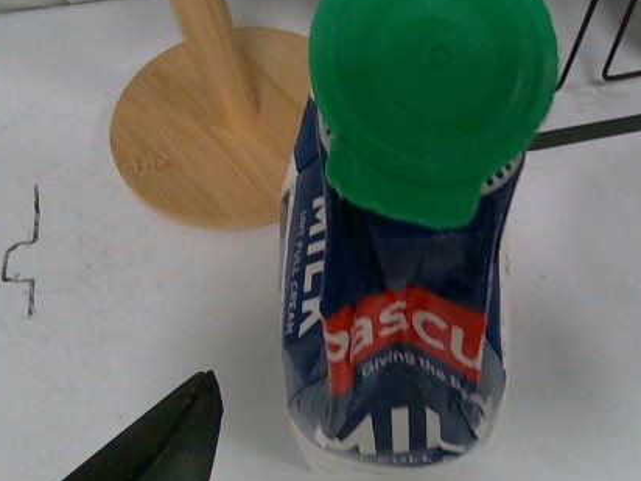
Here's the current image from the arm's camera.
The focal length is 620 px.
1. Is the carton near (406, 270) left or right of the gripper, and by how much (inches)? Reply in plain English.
For the carton near (406, 270): 0.3 inches to the left.
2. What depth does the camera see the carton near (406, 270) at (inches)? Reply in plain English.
Looks like 3.6 inches.
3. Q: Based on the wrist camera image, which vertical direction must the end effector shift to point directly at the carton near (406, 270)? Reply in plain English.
Up from the camera's view.
